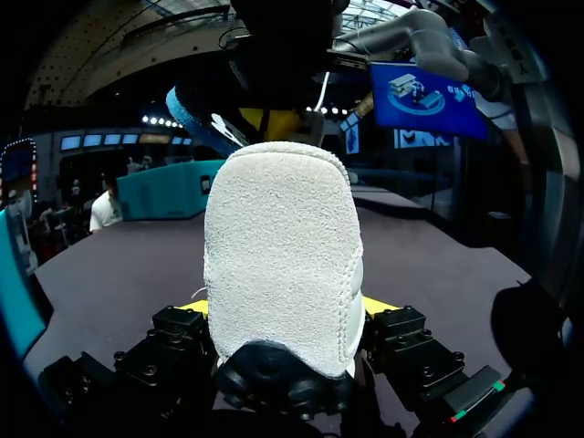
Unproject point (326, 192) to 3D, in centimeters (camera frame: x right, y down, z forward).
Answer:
(1.2, -1.0, 6.3)

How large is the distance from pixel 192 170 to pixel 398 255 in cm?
47.5

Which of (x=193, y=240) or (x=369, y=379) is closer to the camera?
(x=369, y=379)

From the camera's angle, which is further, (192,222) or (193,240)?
(192,222)

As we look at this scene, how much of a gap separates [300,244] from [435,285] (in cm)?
19.5

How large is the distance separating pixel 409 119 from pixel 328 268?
5.507ft

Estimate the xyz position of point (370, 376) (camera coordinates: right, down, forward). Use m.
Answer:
(0.044, 0.084, 0.074)

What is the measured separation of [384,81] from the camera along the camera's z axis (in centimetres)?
116.9

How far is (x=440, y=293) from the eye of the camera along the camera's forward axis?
146 mm

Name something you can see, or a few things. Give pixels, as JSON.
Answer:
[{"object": "insole", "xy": [197, 124]}]

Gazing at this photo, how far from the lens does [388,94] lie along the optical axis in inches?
47.05

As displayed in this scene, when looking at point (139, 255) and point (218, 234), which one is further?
point (139, 255)

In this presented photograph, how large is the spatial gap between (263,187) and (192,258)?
232 millimetres

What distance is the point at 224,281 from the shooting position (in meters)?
0.06

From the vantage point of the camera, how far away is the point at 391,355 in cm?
5.2

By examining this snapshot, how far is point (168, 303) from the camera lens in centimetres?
15.3

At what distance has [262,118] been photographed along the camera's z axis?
4.85 inches

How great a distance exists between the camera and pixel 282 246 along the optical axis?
0.203 feet
